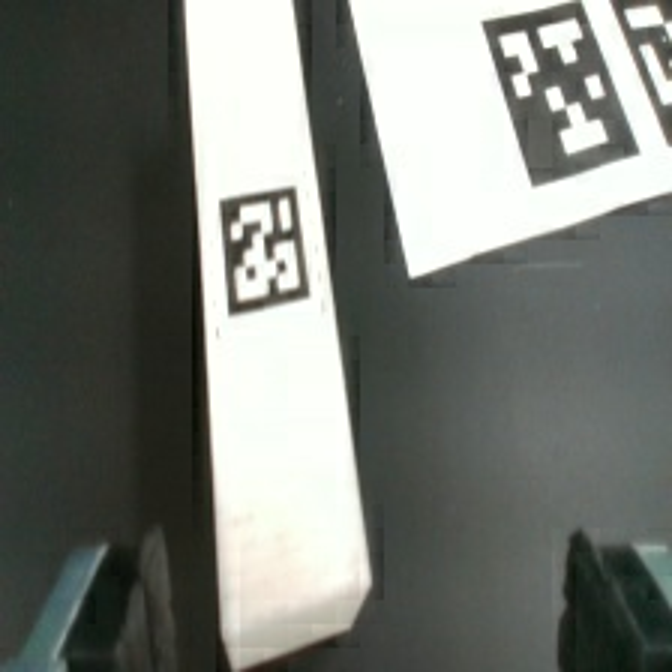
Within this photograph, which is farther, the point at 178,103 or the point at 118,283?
the point at 178,103

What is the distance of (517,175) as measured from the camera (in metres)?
0.174

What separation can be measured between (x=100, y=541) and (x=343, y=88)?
116 millimetres

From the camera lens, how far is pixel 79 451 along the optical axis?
0.424 ft

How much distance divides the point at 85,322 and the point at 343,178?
0.085 meters

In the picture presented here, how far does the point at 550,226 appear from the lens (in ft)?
0.557

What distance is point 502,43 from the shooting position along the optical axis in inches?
7.61

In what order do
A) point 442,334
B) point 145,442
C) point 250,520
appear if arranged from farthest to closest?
point 442,334, point 145,442, point 250,520

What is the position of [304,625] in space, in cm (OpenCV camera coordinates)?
(-0.8, 3.5, 10.0)

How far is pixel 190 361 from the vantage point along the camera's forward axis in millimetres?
140

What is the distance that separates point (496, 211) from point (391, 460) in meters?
0.068

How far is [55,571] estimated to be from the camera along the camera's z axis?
0.394ft

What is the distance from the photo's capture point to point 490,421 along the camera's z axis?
14.6 centimetres

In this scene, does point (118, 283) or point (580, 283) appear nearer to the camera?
point (118, 283)

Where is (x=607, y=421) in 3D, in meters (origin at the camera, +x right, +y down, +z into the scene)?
(0.084, 0.016, 0.151)

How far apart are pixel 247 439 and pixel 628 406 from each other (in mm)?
123

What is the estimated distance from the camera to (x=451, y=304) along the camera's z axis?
0.512 ft

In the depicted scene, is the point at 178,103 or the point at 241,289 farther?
the point at 178,103

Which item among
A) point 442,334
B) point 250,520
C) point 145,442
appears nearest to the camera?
point 250,520

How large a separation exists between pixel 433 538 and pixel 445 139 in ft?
0.278

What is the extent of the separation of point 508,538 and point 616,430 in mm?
44

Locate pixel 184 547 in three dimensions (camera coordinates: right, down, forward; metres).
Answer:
(-0.041, 0.032, 0.125)

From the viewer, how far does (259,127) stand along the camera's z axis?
127 mm
